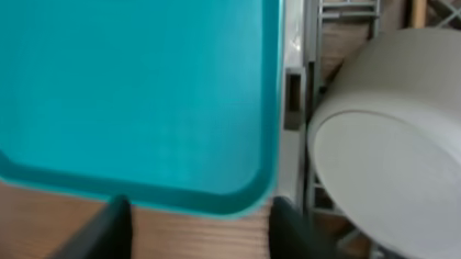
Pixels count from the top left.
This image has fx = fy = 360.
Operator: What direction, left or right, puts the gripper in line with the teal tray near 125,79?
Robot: Left.
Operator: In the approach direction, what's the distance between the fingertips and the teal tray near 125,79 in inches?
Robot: 8.1 inches.
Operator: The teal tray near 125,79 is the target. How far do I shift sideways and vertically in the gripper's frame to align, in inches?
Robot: 2.5 inches left, 2.0 inches down.
